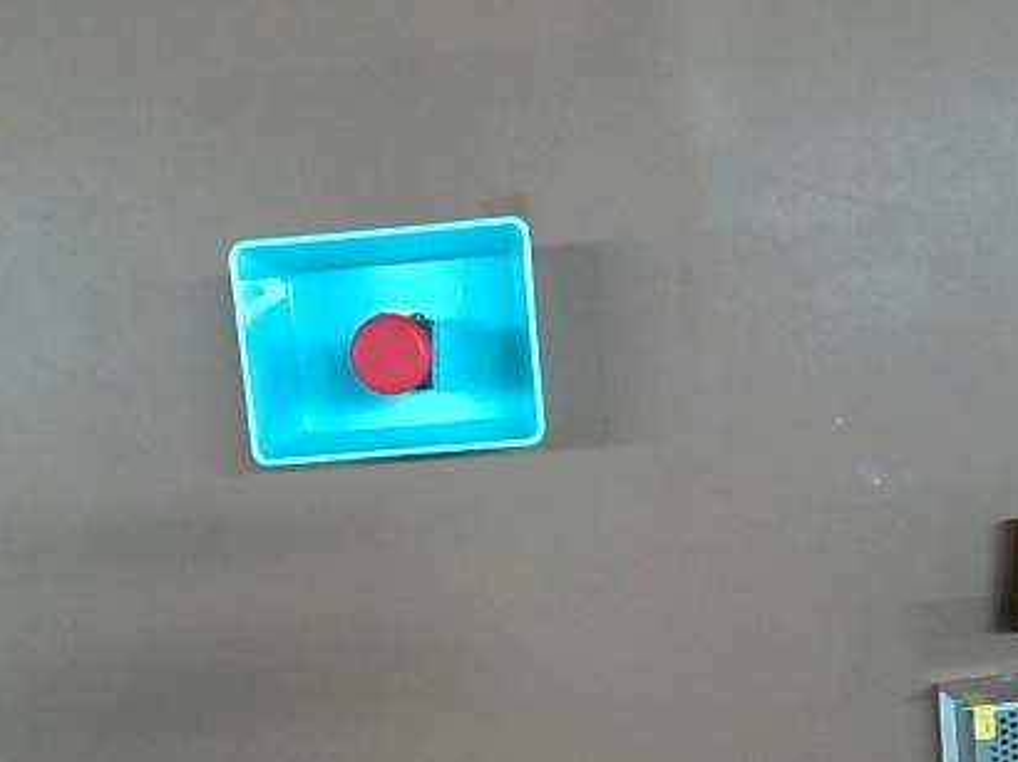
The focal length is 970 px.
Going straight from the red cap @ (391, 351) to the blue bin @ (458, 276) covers 91 millimetres.
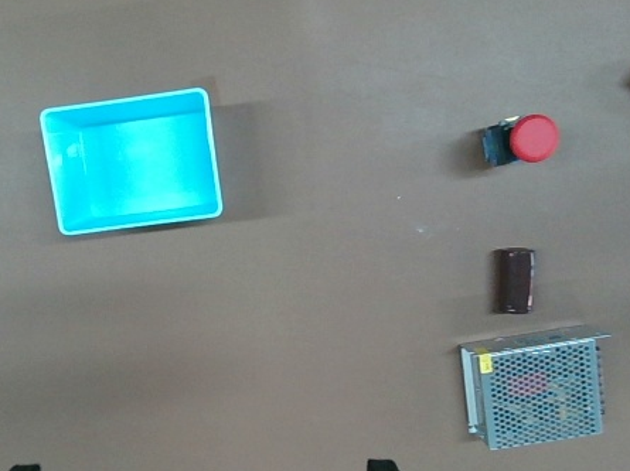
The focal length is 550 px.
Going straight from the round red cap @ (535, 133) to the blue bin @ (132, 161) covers 359 millimetres.
